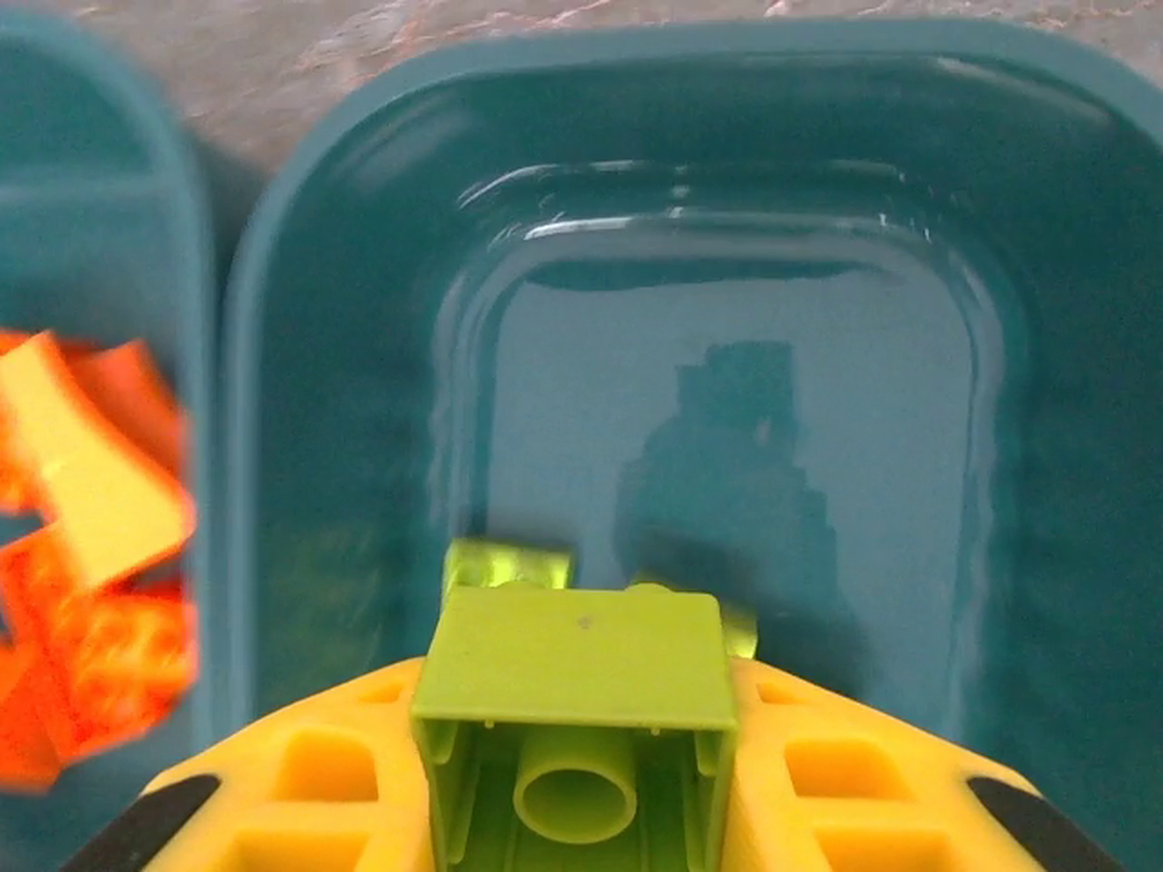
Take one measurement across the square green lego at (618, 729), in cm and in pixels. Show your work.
True size ≈ 3.2 cm
Opposite edges: (413, 729), (736, 729)
Size in the image = 736 - 413 = 323 px
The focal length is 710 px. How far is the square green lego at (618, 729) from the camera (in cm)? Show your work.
Distance = focal length × true size / size in the image = 710 × 3.2 / 323 = 7.0 cm
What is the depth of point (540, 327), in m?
0.181
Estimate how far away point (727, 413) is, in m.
0.174
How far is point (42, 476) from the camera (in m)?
0.177
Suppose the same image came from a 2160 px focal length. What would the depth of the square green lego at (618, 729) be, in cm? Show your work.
Distance = focal length × true size / size in the image = 2160 × 3.2 / 323 = 21.4 cm
